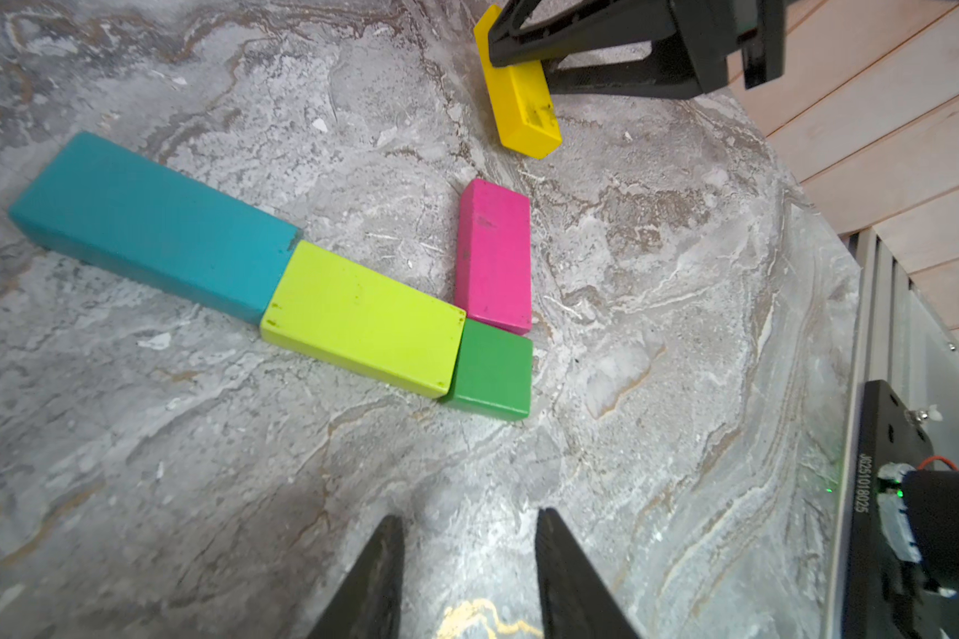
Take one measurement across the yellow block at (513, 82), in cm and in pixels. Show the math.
Physical size ≈ 2.7 cm
Edges: (487, 90), (544, 75)
Size in the image = √((544 - 487)² + (90 - 75)²) = 59 px
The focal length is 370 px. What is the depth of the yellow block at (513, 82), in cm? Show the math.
Depth = focal length · physical size / size in the image = 370 · 2.7 / 59 = 16.9 cm
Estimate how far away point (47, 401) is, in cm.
9.2
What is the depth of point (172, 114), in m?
0.124
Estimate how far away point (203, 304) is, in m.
0.109
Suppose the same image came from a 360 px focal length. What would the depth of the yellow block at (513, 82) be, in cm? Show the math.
Depth = focal length · physical size / size in the image = 360 · 2.7 / 59 = 16.5 cm
